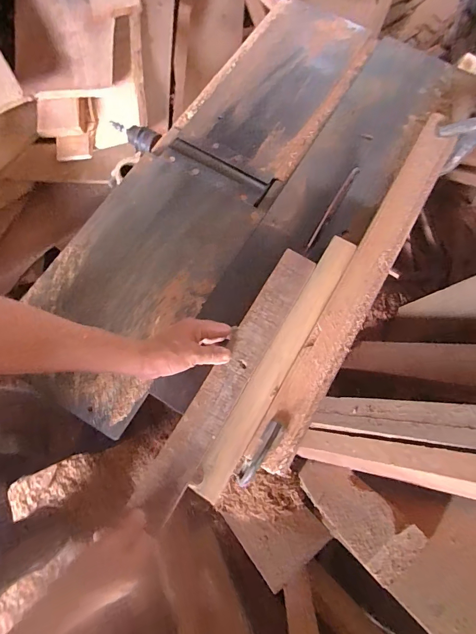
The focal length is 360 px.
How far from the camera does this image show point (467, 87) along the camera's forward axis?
0.789 m

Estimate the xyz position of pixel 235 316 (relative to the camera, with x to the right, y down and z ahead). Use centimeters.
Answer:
(-0.5, 0.0, 60.6)

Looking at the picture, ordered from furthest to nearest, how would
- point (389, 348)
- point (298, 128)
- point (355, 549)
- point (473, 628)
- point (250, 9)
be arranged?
point (250, 9) > point (389, 348) > point (298, 128) > point (355, 549) > point (473, 628)

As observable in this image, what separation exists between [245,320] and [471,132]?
0.586 m

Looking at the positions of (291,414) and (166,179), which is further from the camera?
(166,179)

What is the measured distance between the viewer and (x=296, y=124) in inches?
28.95

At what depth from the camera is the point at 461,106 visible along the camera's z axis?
2.537 feet

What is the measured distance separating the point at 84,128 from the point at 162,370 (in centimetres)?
91.2

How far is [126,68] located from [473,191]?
135.8cm

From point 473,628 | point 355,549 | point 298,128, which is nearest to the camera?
point 473,628

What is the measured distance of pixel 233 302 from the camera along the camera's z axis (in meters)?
0.614

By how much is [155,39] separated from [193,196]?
0.794m

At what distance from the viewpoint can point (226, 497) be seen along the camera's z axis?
0.951 metres

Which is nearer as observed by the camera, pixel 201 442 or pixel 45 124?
pixel 201 442

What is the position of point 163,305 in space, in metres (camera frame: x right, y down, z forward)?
(-0.125, -0.019, 0.614)

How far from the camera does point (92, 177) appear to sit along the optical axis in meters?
1.087

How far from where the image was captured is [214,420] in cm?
50.8

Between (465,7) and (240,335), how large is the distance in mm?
1712

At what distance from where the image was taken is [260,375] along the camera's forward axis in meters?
0.557

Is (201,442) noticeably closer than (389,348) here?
Yes

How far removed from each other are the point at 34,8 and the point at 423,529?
1.548 meters

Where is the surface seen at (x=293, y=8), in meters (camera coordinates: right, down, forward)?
(0.129, -0.710, 0.836)

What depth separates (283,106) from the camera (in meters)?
0.743
